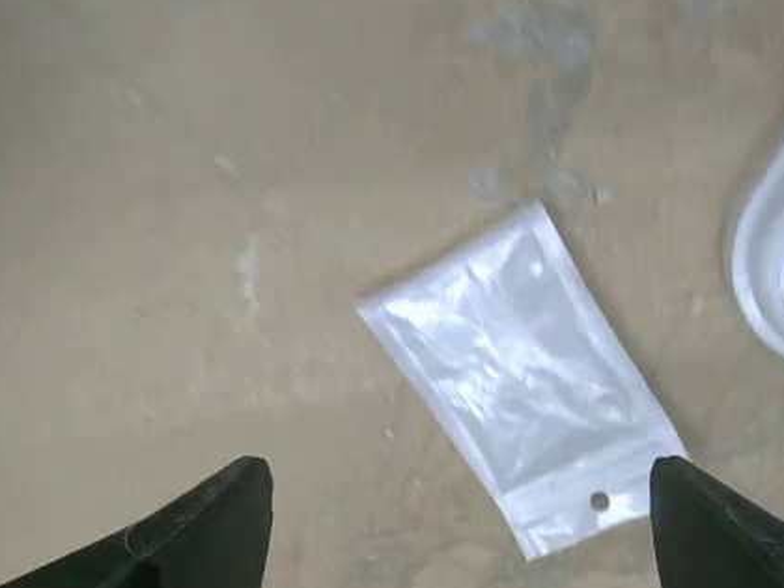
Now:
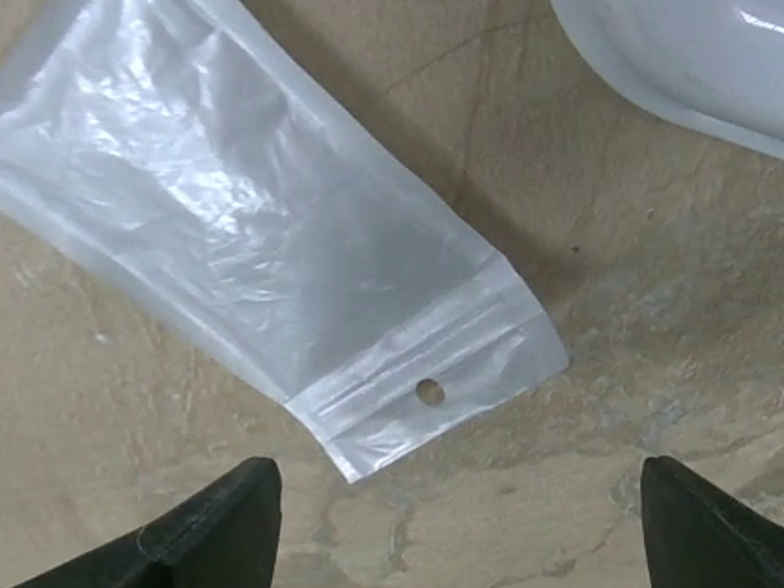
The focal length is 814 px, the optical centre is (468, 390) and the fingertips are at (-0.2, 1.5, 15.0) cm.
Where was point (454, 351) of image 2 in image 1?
[624, 475]
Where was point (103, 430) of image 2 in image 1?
[354, 501]
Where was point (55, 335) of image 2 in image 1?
[359, 427]
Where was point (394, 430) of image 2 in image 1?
[565, 526]
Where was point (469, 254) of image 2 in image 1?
[649, 414]
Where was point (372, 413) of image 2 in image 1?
[554, 512]
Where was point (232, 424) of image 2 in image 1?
[447, 511]
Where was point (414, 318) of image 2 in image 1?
[605, 449]
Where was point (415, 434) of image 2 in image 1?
[579, 530]
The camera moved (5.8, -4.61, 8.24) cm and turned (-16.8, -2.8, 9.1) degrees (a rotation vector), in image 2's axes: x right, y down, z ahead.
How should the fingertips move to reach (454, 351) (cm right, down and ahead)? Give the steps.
In image 1: (624, 475)
Lens distortion: small
With the camera's turn undone = (624, 475) rotated by (16.8, 2.8, -9.1) degrees = (661, 205)
Parallax in x = 661 − 454 = 207 px
Pixels from centre = 661 − 468 = 193 px
Depth = (focal length × move right − pixels from centre × move ahead) / parallax = (814 × 5.8 − 193 × 8.24) / 207 = (4721.2 − 1590.32) / 207 = 3130.88 / 207 = 15.1 cm
Right of the camera = (x − centre x) × depth / focal length = (454 − 468) × 15.1 / 814 = -0.3 cm
Down from the camera = (y − centre y) × depth / focal length = (351 − 390) × 15.1 / 814 = -0.7 cm
From the fingertips = (right, down, depth) − fingertips = (-0.3, -0.7, 15.1) − (-0.2, 1.5, 15.0) = (-0.1, -2.2, 0.1) cm
Would the fingertips close on that exact spot? no
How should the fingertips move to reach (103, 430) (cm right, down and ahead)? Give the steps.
In image 1: (354, 501)
Lens distortion: small
With the camera's turn undone = (354, 501) rotated by (16.8, 2.8, -9.1) degrees = (394, 275)
Parallax in x = 394 − 103 = 291 px
Pixels from centre = 394 − 468 = -74 px
Depth = (focal length × move right − pixels from centre × move ahead) / parallax = (814 × 5.8 − (-74) × 8.24) / 291 = (4721.2 − (-609.76)) / 291 = 5330.96 / 291 = 18.3 cm
Right of the camera = (x − centre x) × depth / focal length = (103 − 468) × 18.3 / 814 = -8.2 cm
Down from the camera = (y − centre y) × depth / focal length = (430 − 390) × 18.3 / 814 = 0.9 cm
From the fingertips = (right, down, depth) − fingertips = (-8.2, 0.9, 18.3) − (-0.2, 1.5, 15.0) = (-8.0, -0.6, 3.3) cm
Would the fingertips close on that exact spot? no
